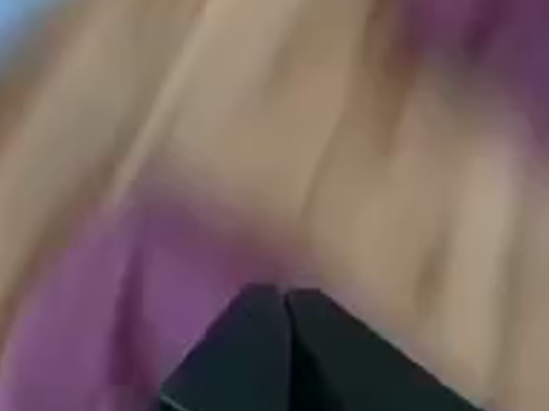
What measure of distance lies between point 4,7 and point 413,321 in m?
0.243

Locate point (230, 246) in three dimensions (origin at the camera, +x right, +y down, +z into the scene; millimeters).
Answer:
(-20, 17, 397)

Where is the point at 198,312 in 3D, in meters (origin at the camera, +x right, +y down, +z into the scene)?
(-0.031, 0.043, 0.373)

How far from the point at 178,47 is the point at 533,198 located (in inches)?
9.88

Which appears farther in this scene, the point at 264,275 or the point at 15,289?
the point at 264,275

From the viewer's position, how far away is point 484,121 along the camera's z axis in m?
0.560

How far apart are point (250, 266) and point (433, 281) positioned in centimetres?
11.6

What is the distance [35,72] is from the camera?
0.367m

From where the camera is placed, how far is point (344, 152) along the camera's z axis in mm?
467

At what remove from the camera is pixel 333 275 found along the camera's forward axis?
43.0 cm

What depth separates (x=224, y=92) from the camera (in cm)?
43.0

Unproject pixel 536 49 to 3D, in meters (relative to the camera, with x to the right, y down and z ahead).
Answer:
(0.165, -0.100, 0.598)

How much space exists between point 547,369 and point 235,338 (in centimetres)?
44.5

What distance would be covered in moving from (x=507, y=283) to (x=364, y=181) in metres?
0.106

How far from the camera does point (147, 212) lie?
376 millimetres

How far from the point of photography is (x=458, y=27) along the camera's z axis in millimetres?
559

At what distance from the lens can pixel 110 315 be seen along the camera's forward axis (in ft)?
1.139

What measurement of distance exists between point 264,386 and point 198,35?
0.369 metres

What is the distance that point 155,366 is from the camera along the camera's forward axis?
35.0cm
